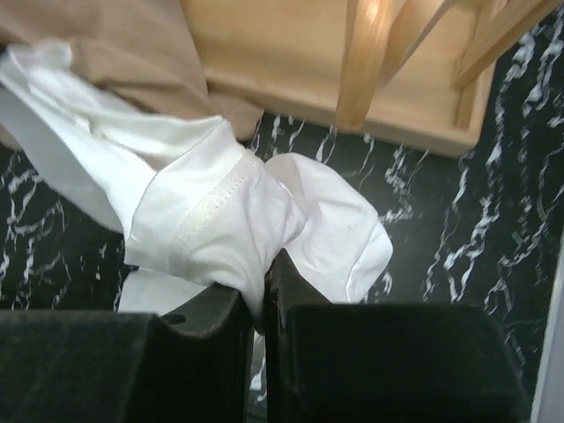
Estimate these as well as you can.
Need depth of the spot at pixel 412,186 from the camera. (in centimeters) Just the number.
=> 47.2
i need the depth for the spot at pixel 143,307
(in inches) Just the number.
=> 17.3
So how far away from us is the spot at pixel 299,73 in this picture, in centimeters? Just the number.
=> 48.9
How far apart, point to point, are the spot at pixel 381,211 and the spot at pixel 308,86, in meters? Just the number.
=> 0.201
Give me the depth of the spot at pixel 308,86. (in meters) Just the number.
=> 0.486
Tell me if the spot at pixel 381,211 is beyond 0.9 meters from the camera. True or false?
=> False
